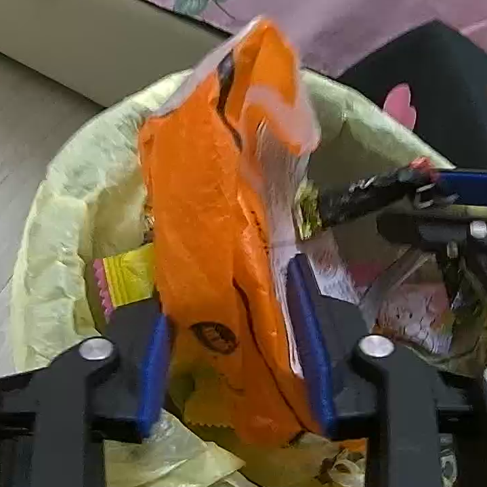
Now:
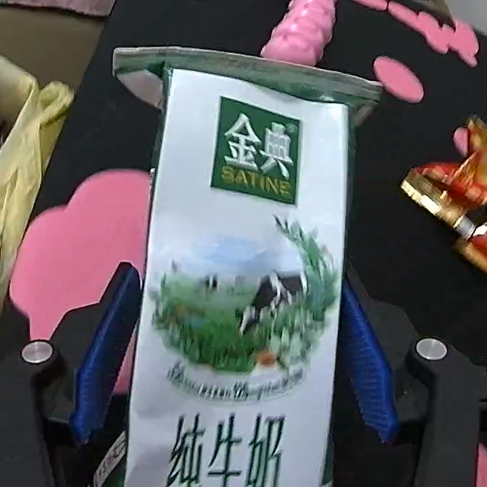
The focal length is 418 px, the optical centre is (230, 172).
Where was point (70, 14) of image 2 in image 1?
hidden
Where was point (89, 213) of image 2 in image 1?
out of view
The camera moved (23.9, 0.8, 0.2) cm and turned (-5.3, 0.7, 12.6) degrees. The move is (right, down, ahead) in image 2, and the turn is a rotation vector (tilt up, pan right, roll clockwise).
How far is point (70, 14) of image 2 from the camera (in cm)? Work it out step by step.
Same point in image 1: hidden, so can't triangulate
Depth by eye ≈ 56.1 cm
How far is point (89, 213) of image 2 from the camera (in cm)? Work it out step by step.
Same point in image 1: out of view, so can't triangulate
Depth by eye ≈ 15.6 cm
